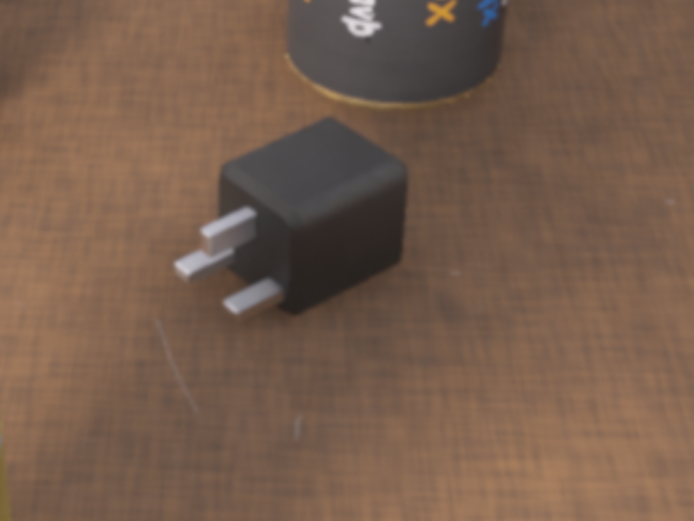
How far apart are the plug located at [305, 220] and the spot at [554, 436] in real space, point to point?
86 mm
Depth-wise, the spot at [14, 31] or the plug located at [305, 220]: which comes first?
the plug located at [305, 220]
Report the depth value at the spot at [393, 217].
483 mm
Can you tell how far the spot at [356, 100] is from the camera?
564 mm
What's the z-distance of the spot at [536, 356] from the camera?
473 mm
